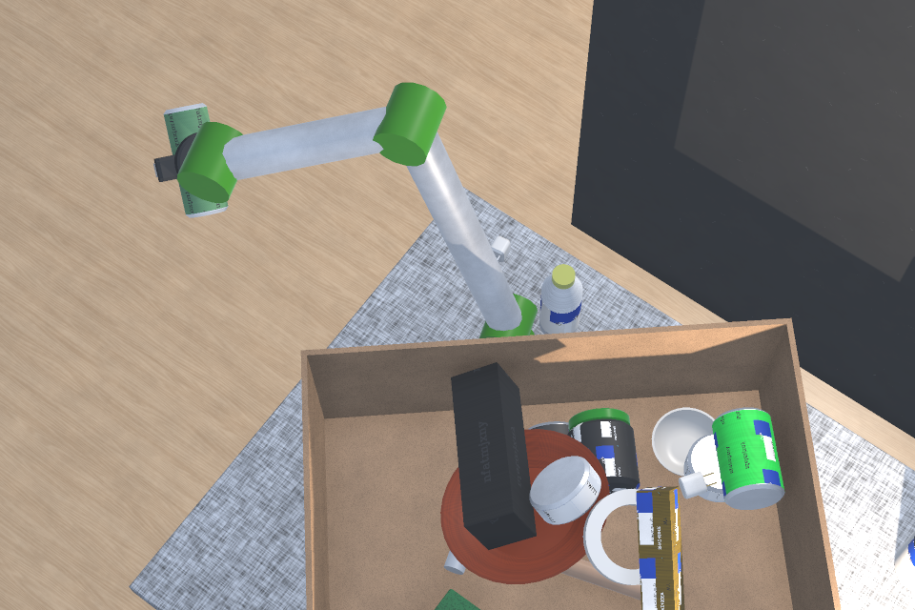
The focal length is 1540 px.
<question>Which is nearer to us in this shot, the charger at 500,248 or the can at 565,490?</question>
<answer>can</answer>
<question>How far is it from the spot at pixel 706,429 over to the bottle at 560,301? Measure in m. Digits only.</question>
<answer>0.26</answer>
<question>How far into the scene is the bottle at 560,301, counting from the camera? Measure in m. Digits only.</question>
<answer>2.01</answer>
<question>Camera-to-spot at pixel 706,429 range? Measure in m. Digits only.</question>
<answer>2.03</answer>
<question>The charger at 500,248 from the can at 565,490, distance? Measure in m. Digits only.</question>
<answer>0.44</answer>
